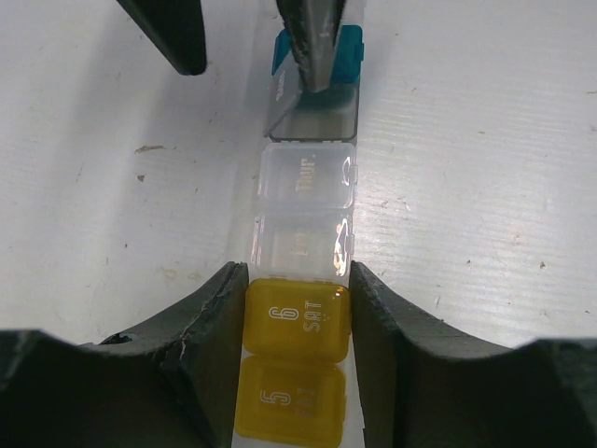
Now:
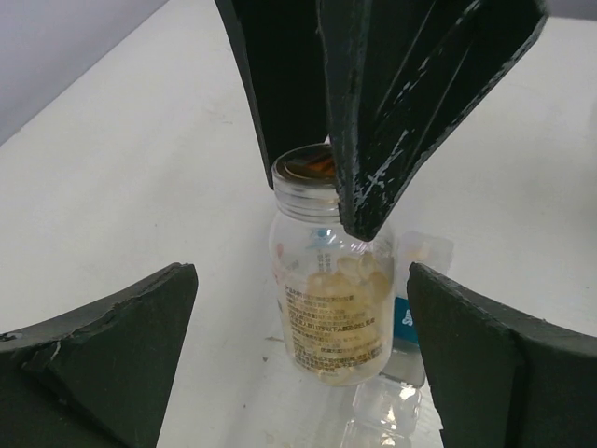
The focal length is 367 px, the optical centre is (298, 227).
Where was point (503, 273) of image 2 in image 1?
out of view
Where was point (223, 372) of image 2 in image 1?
[86, 212]
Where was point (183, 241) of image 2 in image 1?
out of view
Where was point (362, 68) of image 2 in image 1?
moved
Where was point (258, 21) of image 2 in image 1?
moved
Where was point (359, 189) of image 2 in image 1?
moved
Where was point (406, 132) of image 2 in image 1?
moved
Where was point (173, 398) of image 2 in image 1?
[25, 265]
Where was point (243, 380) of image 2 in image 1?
[117, 213]
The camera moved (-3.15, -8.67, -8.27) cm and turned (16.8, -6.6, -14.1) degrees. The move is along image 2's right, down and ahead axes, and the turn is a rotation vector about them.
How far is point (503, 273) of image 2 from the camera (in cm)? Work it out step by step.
Same point in image 1: out of view, so can't triangulate
Depth ≈ 28.5 cm
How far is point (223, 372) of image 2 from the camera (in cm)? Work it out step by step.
Same point in image 1: (86, 212)
Lens distortion: small
Corrected for the turn = (86, 212) rotated by (-16.8, 6.6, 14.1) degrees = (133, 274)
Parallax in y = 274 - 372 = -98 px
Pixels from centre = 274 - 227 = 47 px
Depth = (focal length × move down - pixels from centre × move ahead) / parallax = (367 × (-8.67) - 47 × (-8.27)) / (-98) = (-3181.89 - (-388.69)) / (-98) = -2793.2 / (-98) = 28.5 cm
